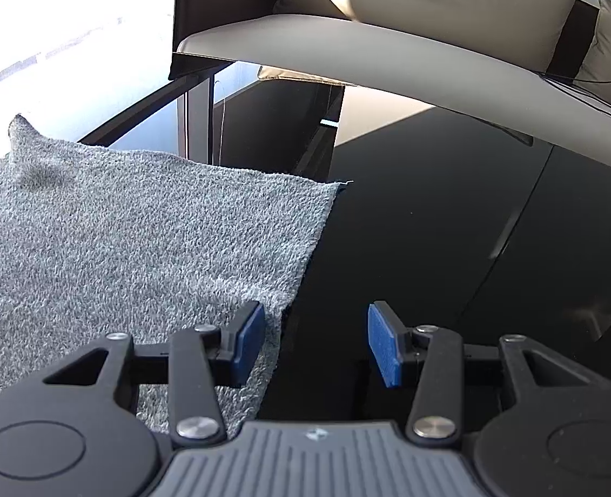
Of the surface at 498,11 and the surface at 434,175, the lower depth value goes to the surface at 434,175.
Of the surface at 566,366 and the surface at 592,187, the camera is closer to the surface at 566,366.
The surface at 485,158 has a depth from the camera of 14 in.
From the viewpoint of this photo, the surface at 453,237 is 10 in away.
